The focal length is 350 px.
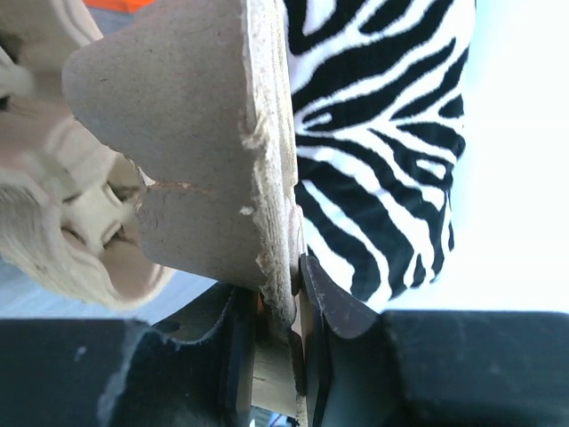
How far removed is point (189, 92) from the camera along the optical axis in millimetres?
78

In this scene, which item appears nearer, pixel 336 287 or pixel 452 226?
pixel 336 287

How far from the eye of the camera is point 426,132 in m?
0.53

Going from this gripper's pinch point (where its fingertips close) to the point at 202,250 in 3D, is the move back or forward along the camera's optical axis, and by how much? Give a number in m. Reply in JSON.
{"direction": "back", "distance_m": 0.044}

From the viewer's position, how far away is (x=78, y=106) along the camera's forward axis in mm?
91

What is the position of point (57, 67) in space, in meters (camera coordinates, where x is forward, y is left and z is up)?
(0.189, 0.125, 0.081)

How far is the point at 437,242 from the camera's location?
0.63 metres

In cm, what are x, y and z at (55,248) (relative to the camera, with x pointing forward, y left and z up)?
(18.1, 12.1, -1.7)

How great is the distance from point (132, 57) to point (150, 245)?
5.7cm

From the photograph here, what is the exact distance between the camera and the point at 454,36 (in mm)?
485

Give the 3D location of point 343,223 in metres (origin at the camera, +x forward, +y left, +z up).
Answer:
(0.548, -0.091, -0.013)

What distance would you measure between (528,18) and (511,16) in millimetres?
23

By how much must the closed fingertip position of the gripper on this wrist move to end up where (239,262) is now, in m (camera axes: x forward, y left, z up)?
(-0.048, 0.010, 0.004)

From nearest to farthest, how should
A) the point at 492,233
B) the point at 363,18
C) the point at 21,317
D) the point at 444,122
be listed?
the point at 21,317 → the point at 363,18 → the point at 444,122 → the point at 492,233

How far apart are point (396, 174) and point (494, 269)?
1.008ft

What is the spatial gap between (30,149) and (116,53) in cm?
12.1

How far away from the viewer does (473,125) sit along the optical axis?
597mm

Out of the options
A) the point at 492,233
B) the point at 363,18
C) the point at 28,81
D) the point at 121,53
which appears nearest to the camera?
the point at 121,53

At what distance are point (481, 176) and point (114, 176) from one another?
0.60m

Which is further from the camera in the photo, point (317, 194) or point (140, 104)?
point (317, 194)

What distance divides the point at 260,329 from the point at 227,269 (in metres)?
0.02

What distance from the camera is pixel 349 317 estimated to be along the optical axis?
7.8cm

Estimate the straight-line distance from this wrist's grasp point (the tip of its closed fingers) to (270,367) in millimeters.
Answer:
45

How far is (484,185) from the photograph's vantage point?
24.52 inches

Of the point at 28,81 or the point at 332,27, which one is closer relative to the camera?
the point at 28,81

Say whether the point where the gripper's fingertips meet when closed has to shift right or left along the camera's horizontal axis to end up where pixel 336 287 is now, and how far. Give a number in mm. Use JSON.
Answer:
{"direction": "right", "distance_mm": 18}

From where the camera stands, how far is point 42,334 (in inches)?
1.28
